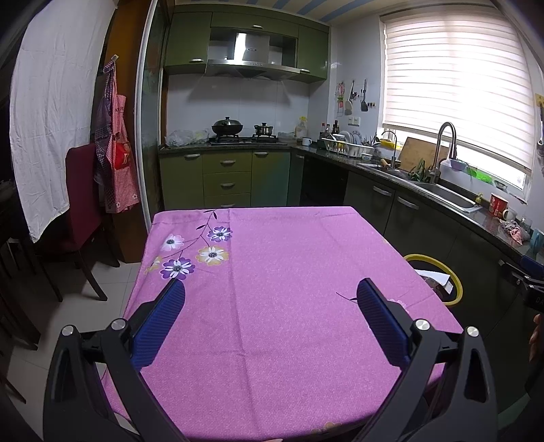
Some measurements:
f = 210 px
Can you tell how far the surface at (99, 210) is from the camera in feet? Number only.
3.6

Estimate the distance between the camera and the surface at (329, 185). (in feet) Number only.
4.9

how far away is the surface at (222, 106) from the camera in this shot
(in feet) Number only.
6.8

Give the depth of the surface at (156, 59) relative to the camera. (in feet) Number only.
3.9

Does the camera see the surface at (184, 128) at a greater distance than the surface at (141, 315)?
yes

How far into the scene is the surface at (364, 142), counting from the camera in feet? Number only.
5.3

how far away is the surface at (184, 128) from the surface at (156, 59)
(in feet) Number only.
3.0

